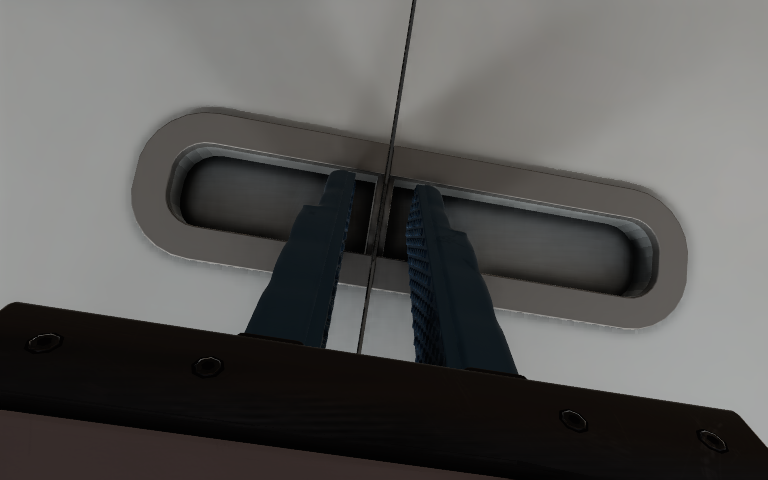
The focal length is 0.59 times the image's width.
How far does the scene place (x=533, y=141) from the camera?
225 millimetres

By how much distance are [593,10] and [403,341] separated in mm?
195

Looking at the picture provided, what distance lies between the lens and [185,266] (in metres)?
0.201

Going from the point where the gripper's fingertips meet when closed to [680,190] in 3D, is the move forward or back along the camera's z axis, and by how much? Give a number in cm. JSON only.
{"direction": "forward", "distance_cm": 2.1}

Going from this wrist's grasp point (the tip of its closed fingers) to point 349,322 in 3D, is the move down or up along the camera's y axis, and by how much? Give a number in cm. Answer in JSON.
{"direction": "down", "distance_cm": 5.3}

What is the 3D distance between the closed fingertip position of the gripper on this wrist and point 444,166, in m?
0.035

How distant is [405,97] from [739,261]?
183mm

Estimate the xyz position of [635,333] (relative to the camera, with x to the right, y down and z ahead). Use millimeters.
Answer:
(118, 44, 216)

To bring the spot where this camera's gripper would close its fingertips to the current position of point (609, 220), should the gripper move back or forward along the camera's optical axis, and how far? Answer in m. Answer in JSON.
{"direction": "forward", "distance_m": 0.027}

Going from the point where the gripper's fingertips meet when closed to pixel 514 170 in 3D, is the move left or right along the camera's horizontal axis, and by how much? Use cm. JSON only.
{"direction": "right", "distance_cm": 6.3}

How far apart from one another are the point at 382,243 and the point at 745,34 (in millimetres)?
226

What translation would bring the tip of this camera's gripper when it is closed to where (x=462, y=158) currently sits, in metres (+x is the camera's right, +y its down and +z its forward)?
(0.038, -0.022, 0.010)

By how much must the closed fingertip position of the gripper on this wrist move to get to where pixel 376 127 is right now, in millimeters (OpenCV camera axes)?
(-3, -37, 11)

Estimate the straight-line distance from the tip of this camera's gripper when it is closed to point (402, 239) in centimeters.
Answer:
3.0

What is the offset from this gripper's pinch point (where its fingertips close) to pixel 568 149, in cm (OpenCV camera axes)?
(9.2, -2.8, 1.9)

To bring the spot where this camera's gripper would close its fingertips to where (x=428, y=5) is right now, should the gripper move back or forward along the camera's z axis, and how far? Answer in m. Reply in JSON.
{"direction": "forward", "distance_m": 0.022}

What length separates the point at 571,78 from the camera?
0.232 meters

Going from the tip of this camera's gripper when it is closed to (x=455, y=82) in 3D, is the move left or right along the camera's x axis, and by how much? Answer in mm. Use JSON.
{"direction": "right", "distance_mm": 36}

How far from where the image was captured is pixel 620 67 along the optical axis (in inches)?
9.28

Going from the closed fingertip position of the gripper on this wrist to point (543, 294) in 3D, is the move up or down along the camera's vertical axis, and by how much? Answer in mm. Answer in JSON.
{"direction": "down", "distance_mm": 42}
